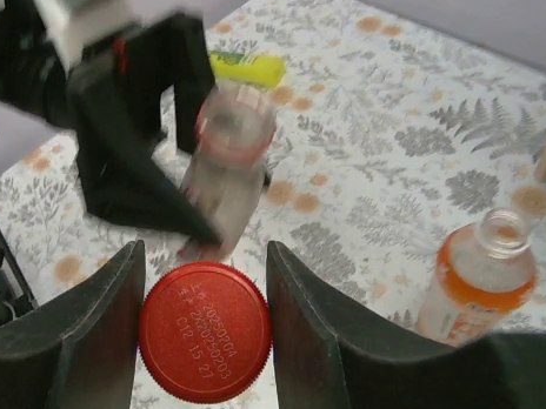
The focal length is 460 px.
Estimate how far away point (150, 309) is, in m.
0.132
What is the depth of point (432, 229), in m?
0.524
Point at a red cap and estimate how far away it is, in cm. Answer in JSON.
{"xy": [204, 316], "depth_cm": 13.1}
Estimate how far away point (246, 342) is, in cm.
12.9
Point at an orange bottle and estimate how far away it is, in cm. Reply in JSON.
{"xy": [486, 270], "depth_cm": 30.0}
